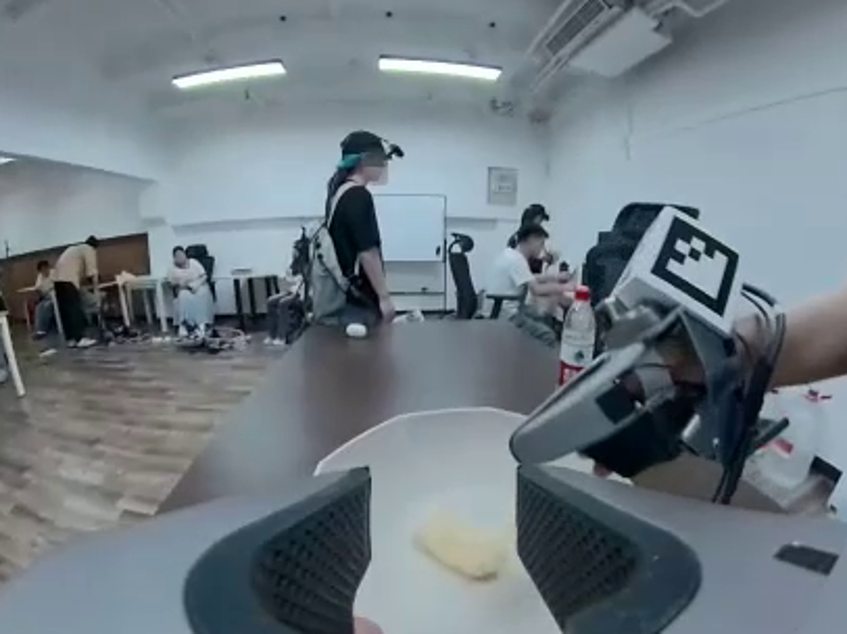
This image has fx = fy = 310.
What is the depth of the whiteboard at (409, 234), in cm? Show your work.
True size ≈ 102.7 cm
Edges: (409, 194), (409, 261)
Size in the image = 261 - 194 = 67 px
Distance from the camera = focal length · true size / size in the image = 310 · 102.7 / 67 = 475.2 cm
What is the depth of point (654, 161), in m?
2.773
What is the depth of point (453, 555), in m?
0.287
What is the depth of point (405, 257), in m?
4.753
